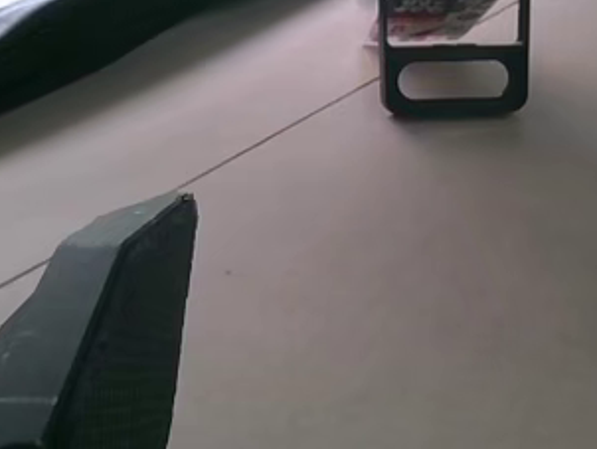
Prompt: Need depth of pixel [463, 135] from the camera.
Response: About 38.0 cm.

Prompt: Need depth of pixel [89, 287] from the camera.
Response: About 7.3 cm.

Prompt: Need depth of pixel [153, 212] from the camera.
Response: About 9.0 cm.

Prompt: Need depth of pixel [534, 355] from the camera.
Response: About 25.5 cm.

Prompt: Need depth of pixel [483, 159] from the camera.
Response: About 36.0 cm.

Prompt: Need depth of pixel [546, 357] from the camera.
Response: About 25.4 cm.

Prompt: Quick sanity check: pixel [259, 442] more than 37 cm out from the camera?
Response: No.

